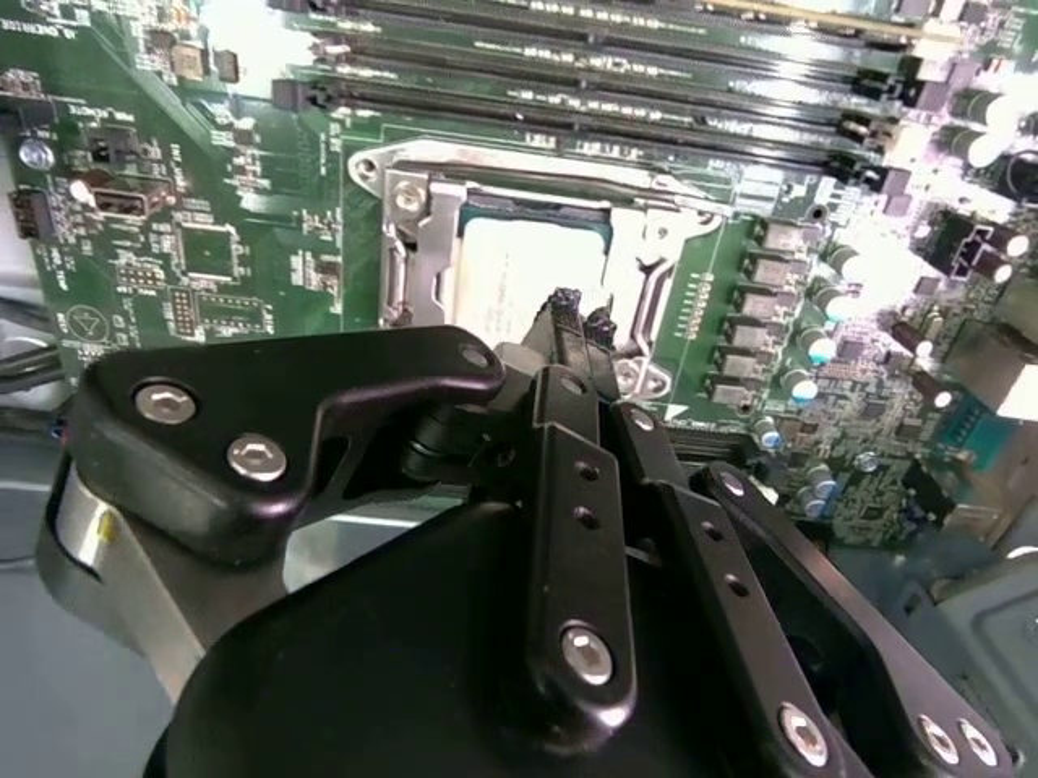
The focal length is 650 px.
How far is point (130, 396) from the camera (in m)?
0.07
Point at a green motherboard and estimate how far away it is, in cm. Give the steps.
Position in the image: (790, 190)
Edge pixels: (39, 273), (1027, 273)
Size in pixels = 1027 - 39 = 988 px
True size ≈ 29.2 cm
Depth = focal length * true size / size in pixels = 650 * 29.2 / 988 = 19.2 cm
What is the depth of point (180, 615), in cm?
6.4
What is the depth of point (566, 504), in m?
0.08
